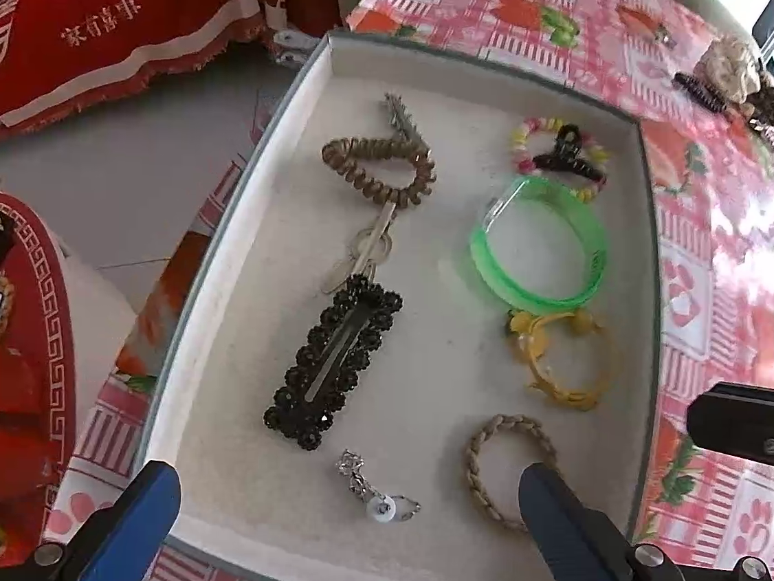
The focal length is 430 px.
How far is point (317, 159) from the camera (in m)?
0.22
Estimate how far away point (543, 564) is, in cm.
16.5
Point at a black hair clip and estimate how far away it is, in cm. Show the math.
Location: (346, 335)
Edges: (286, 437), (376, 284)
Size in pixels = √((376 - 286)² + (437 - 284)²) = 178 px
True size ≈ 8.0 cm
Distance from the camera = focal length · true size / size in pixels = 430 · 8.0 / 178 = 19.3 cm
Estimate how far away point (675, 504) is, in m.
0.17
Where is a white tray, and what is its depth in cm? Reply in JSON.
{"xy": [266, 509], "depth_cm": 17.7}
